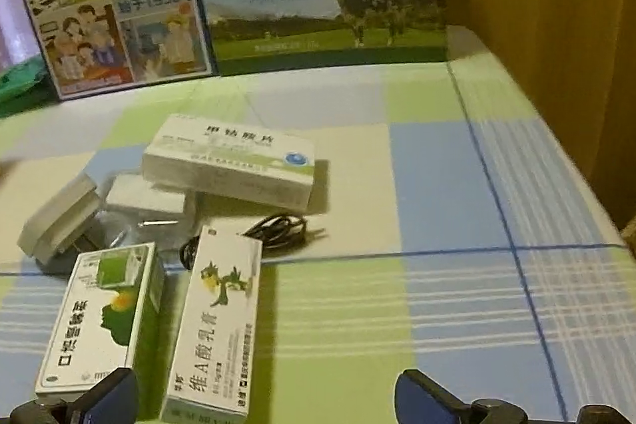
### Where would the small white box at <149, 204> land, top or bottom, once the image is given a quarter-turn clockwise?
top

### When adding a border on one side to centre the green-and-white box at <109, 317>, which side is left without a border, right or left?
right

